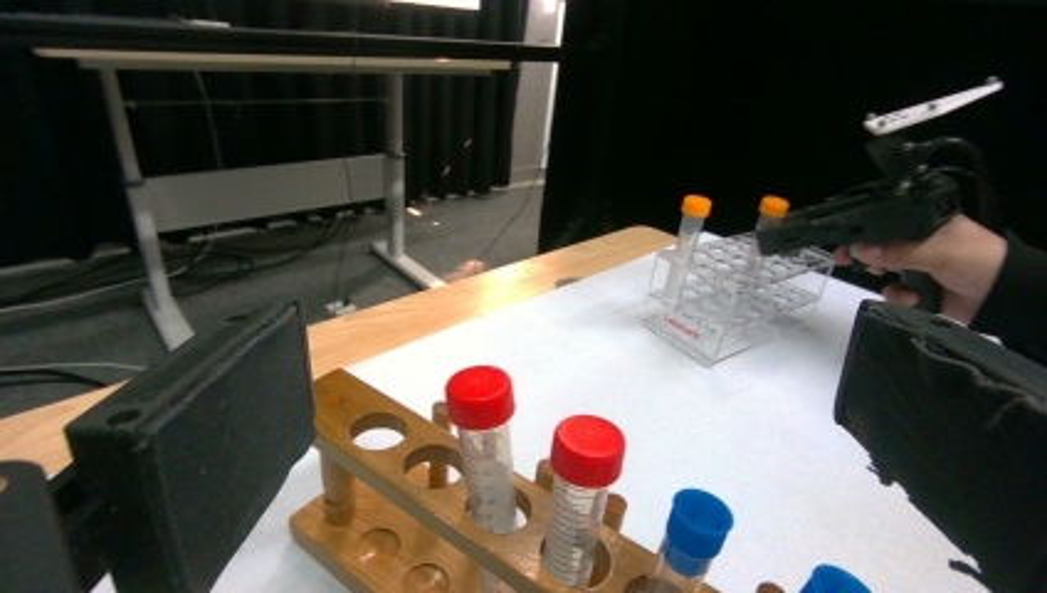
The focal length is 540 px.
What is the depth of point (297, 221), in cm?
221.8
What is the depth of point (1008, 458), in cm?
6.2
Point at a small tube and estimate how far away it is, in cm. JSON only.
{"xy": [700, 525], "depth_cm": 14.4}
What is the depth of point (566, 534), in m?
0.164
